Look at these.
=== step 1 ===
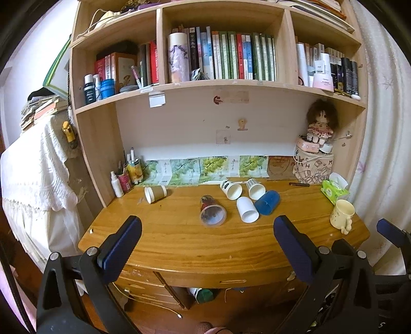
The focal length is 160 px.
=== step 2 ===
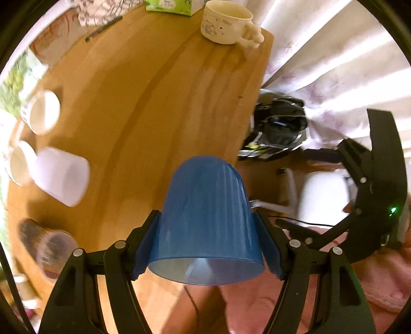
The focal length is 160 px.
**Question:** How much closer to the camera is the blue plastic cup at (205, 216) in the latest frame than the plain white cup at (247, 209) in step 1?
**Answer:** 0.42 m

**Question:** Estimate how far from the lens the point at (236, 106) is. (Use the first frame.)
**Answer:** 0.68 m

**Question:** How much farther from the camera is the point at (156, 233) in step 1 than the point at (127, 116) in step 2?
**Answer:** 0.30 m

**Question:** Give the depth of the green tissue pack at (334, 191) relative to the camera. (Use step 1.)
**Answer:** 0.52 m

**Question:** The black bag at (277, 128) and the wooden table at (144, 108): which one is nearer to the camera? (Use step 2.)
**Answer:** the wooden table

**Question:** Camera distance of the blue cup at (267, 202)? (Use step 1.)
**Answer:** 0.53 m

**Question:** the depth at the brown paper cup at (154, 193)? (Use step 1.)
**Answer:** 0.64 m

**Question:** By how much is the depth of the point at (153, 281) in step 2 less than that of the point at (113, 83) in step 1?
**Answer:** 0.30 m

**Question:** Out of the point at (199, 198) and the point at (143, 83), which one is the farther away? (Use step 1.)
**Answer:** the point at (199, 198)

